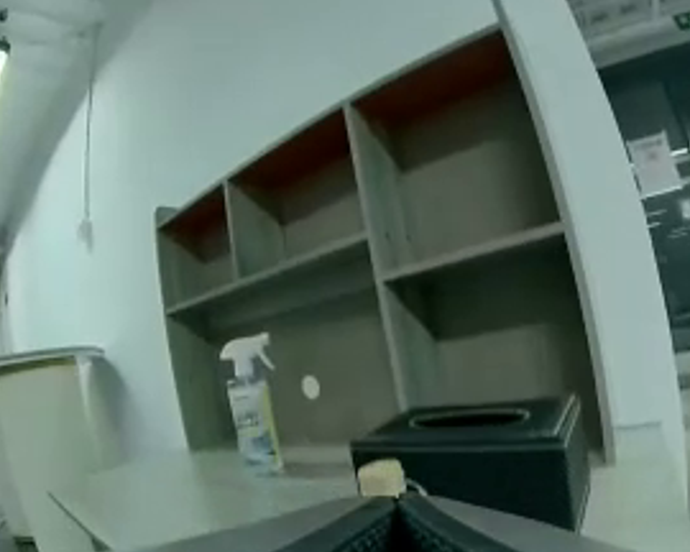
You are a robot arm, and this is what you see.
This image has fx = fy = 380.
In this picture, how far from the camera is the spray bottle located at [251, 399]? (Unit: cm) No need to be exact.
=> ~61 cm
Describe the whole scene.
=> A tilted view shows a grey shelving unit with empty upper compartments against a pale wall, above a light-coloured surface. A clear spray bottle with a white trigger top stands at the left, and a black box with an oval opening is at the right, near a dark gripper and a small pale beige object. A rounded cream-coloured object is at the far left, and a dark area with a sheet of paper is visible at the right edge.
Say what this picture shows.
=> A spray bottle and a black tissue box sit on a pale surface in front of a grey shelving unit, with part of a dark gripper at the bottom edge.
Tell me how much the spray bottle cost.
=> Can't tell from the photo.
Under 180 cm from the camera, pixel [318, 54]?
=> yes
